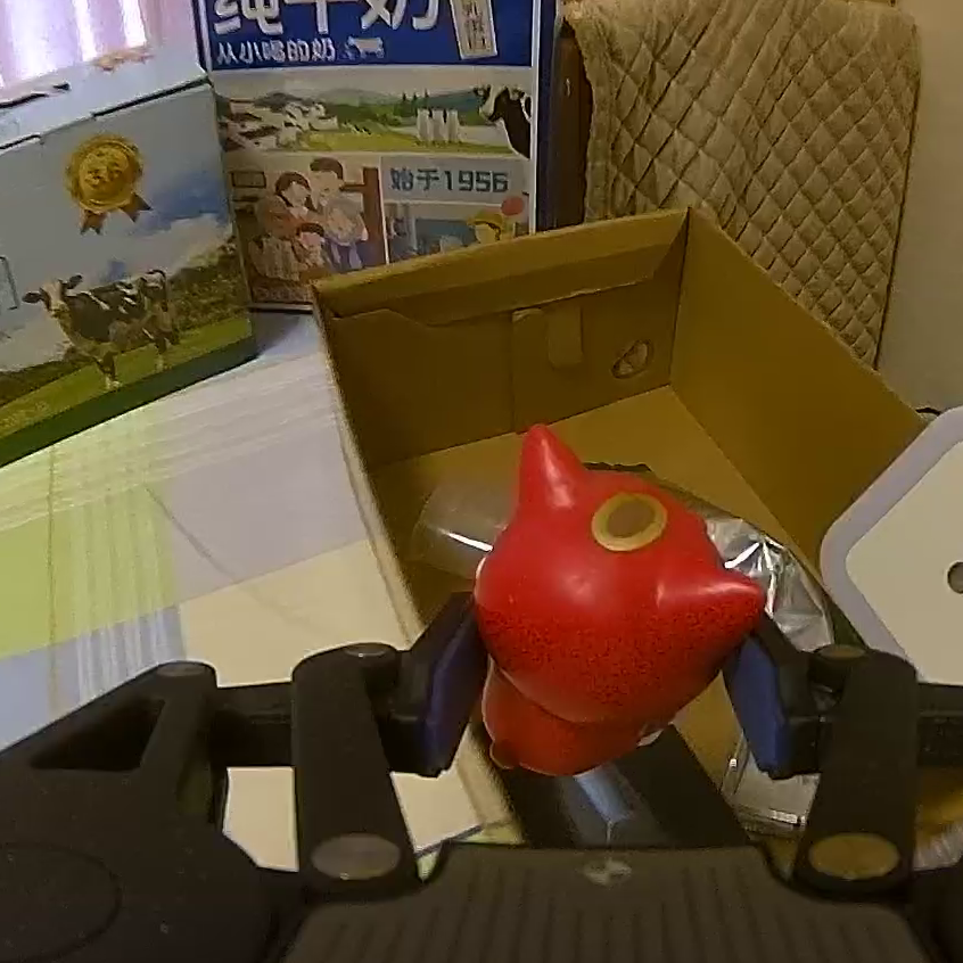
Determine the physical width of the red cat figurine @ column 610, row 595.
4.1cm.
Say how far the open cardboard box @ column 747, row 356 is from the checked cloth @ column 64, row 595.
39.3cm.
